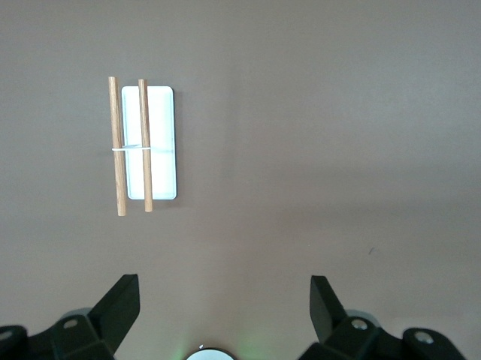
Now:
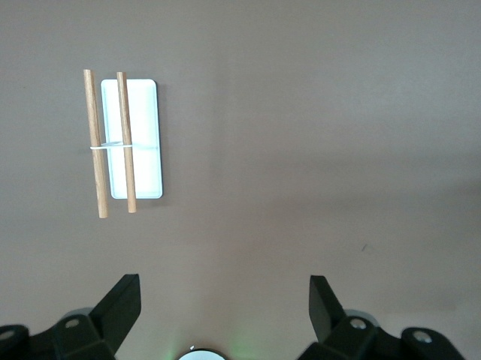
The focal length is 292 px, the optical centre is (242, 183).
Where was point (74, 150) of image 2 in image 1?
[94, 152]
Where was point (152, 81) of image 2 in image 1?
[170, 88]
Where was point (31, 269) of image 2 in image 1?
[49, 266]
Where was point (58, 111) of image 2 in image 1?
[81, 115]
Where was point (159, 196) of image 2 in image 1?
[173, 197]
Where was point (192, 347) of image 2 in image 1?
[201, 346]
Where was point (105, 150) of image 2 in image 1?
[124, 152]
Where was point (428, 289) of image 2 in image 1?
[435, 293]
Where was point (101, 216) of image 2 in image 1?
[119, 214]
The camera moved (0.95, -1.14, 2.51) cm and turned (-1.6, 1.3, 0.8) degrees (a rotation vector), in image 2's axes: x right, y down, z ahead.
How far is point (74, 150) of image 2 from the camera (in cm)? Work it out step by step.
Same point in image 1: (94, 152)
Lens distortion: small
Without the rotation = (94, 152) rotated by (1.6, -1.3, -0.8) degrees = (85, 145)
Disparity in x = 85 - 74 = 11 px
Pixels from centre = 85 - 242 = -157 px
Depth = (focal length * move right - pixels from centre * move ahead) / disparity = (292 * 0.95 - (-157) * 2.51) / 11 = (277.4 - (-394.07)) / 11 = 671.47 / 11 = 61.0 cm
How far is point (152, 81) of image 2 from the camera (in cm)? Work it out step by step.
Same point in image 1: (170, 88)
Lens distortion: small
Without the rotation = (170, 88) rotated by (1.6, -1.3, -0.8) degrees = (161, 79)
Disparity in x = 161 - 152 = 9 px, too small to triangulate
Depth ~ 56.9 cm
